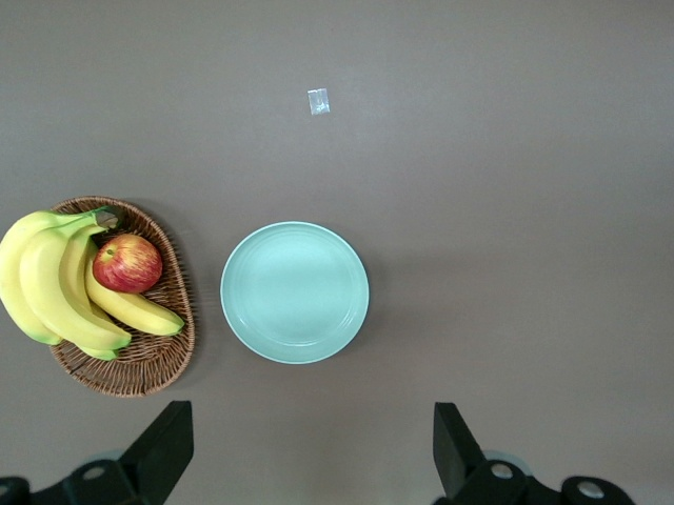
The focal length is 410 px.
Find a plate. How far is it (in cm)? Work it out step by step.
Position in the image: (295, 293)
Endpoints: (220, 292), (369, 292)
Apparent size = 369 - 220 = 149 px
Actual size ~ 19.8 cm
Depth = focal length * actual size / apparent size = 410 * 19.8 / 149 = 54.5 cm
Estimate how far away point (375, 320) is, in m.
0.574
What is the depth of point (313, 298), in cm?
56.3
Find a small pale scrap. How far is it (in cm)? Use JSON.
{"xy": [318, 101], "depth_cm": 51.8}
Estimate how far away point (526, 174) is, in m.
0.532
